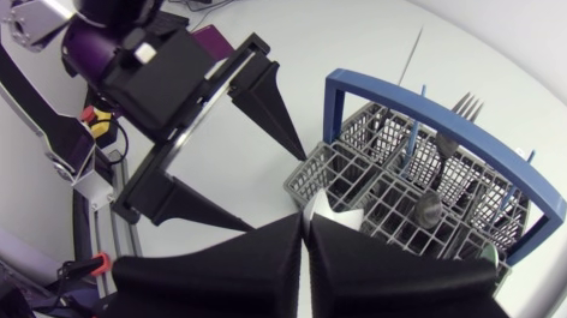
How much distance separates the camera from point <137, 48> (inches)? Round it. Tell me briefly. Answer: About 5 in from the camera.
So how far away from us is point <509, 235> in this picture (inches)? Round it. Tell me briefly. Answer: Roughly 7 in from the viewpoint.
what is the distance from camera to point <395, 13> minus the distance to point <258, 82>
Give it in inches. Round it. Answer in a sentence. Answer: That's about 18 in.
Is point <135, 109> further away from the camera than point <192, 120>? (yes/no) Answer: No.
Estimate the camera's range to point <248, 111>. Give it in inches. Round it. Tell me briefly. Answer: Looks like 9 in.
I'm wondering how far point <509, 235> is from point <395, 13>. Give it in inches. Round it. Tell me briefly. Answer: Best guess: 27 in.
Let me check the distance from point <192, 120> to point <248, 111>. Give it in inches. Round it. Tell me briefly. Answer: Straight line: 2 in.
